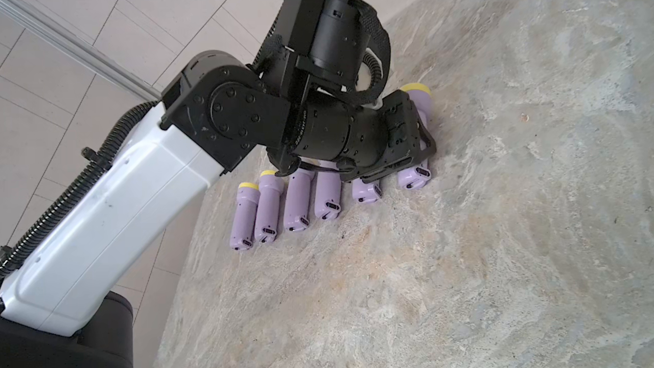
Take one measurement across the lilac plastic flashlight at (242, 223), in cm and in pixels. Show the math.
Physical span ≈ 12.1 cm
Edges: (239, 250), (249, 182)
Span in the image = √((249 − 239)² + (250 − 182)²) = 69 px
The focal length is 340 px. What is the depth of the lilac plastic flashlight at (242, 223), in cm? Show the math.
Depth = focal length × physical span ÷ span in the image = 340 × 12.1 ÷ 69 = 59.6 cm
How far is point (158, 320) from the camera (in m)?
0.838
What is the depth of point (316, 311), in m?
0.471
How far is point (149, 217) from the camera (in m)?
0.258
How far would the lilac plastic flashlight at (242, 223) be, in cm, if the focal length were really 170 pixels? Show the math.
Depth = focal length × physical span ÷ span in the image = 170 × 12.1 ÷ 69 = 29.8 cm
